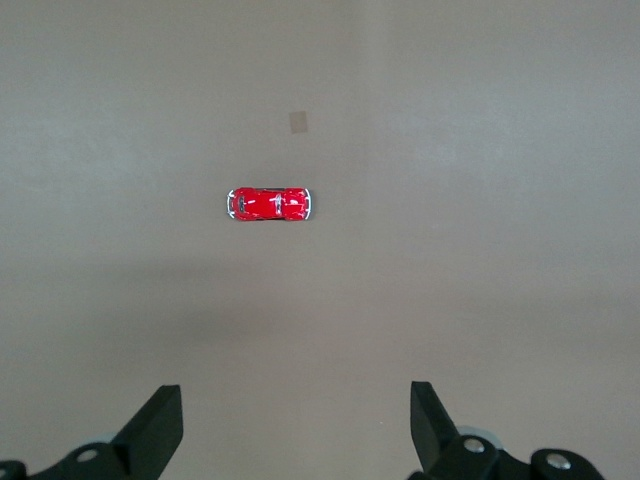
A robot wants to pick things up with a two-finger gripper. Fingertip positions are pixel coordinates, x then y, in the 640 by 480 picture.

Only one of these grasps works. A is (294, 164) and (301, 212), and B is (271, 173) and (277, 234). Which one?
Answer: B

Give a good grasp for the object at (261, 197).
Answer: [[268, 182], [269, 226]]

